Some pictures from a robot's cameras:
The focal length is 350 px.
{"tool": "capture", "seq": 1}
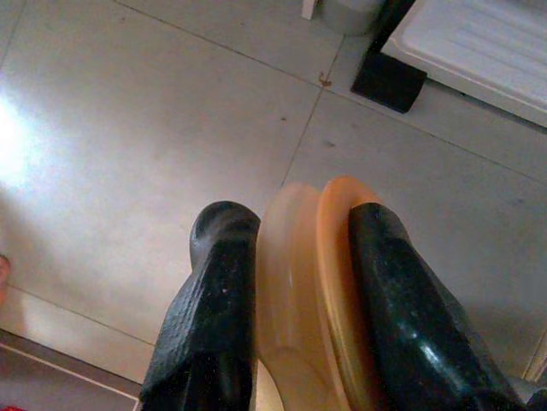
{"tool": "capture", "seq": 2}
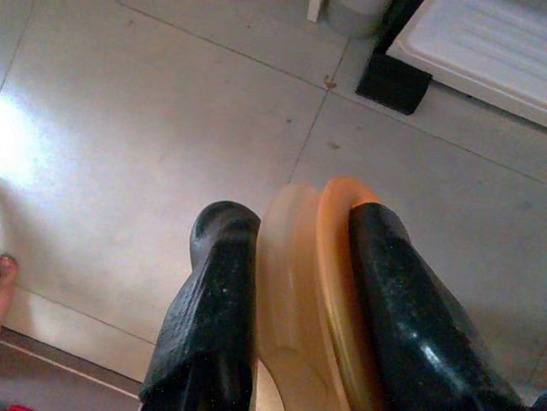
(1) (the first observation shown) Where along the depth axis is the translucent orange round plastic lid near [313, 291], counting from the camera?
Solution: About 7.0cm.
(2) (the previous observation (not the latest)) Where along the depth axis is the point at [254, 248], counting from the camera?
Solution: About 7.4cm.
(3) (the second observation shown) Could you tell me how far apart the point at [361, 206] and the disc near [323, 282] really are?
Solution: About 2.7cm.
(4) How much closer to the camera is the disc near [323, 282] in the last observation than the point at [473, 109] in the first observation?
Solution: 58.5cm.
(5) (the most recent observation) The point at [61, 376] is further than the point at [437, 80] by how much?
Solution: About 10.1cm.
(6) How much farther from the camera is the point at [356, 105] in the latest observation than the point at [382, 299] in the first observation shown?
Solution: 60.8cm.
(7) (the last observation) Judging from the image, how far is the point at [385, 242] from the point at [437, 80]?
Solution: About 68.0cm.
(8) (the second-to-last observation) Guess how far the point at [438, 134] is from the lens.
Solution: About 66.2cm.
